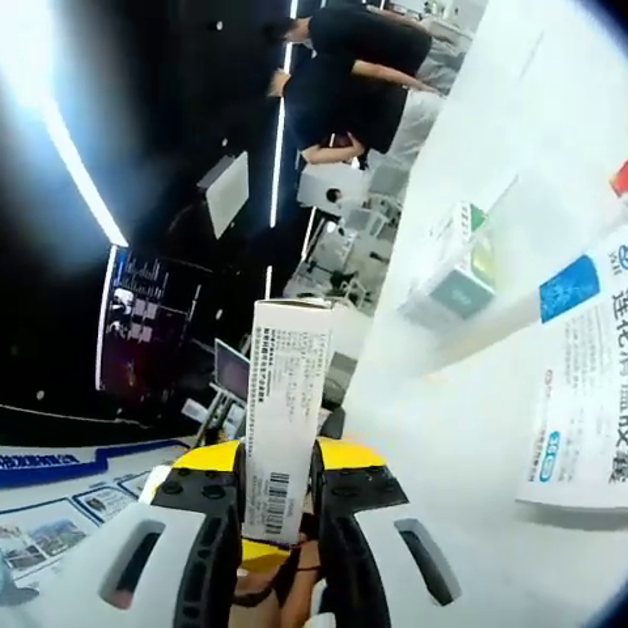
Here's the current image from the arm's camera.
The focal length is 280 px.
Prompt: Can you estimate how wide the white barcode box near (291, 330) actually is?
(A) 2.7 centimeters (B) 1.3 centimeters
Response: A

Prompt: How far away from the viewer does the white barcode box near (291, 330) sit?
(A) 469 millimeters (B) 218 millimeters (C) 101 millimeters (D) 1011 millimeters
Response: C

